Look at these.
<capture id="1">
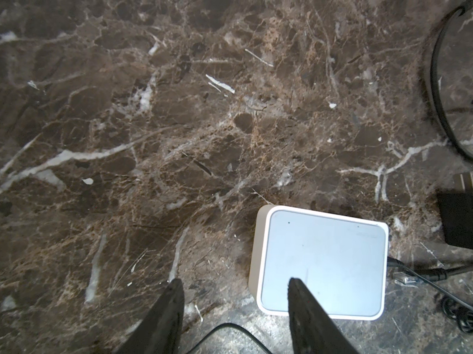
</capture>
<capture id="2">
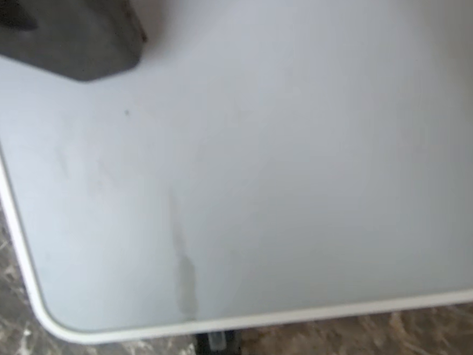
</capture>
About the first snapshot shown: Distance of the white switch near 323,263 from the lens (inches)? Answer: 5.8
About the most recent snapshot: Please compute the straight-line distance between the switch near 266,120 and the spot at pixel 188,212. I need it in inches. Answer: 0.9
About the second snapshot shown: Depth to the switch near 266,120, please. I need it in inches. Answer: 2.8
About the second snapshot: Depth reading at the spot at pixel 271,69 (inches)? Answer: 2.7
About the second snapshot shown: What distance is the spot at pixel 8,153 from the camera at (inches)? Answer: 2.8
